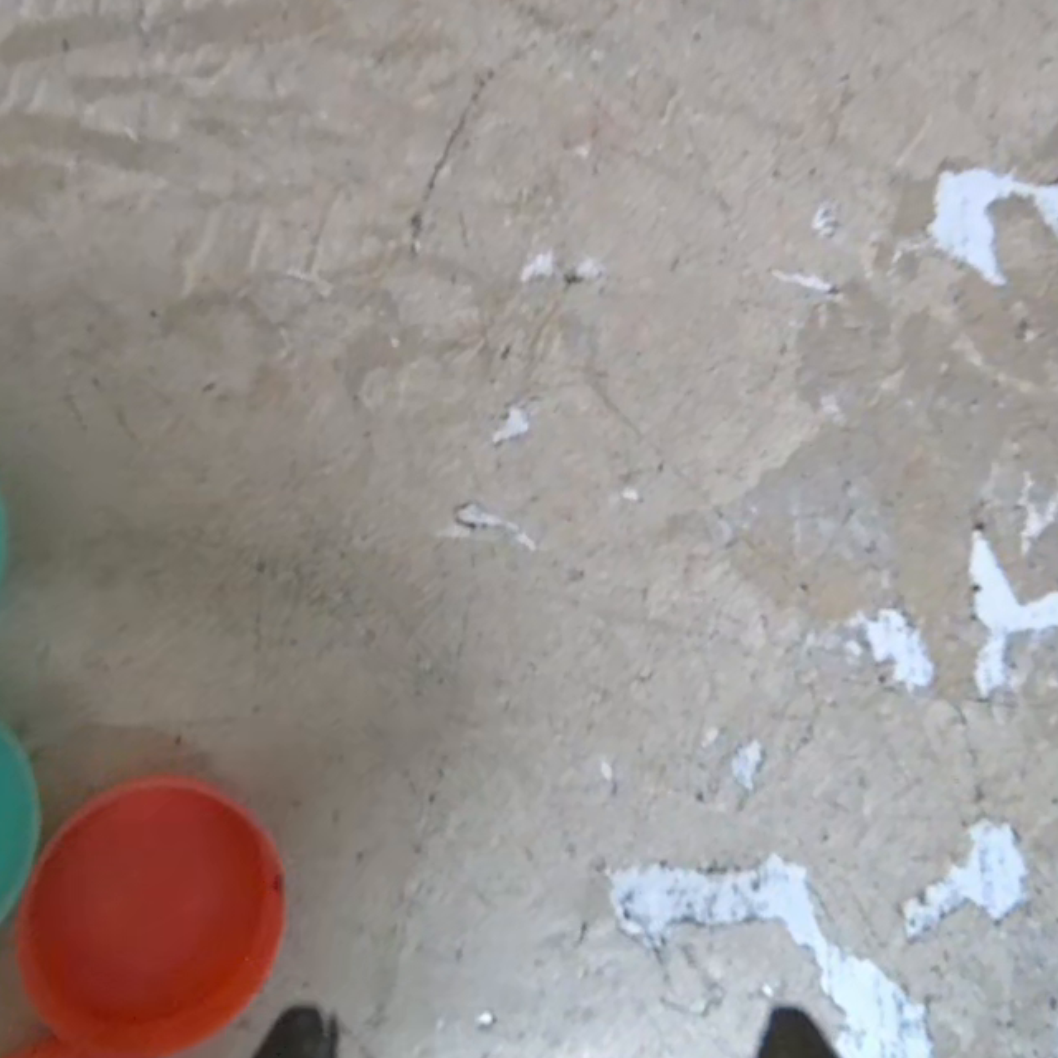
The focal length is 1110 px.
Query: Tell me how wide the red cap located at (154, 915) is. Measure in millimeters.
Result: 27 mm
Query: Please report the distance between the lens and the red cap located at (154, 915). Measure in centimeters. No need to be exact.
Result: 12 cm
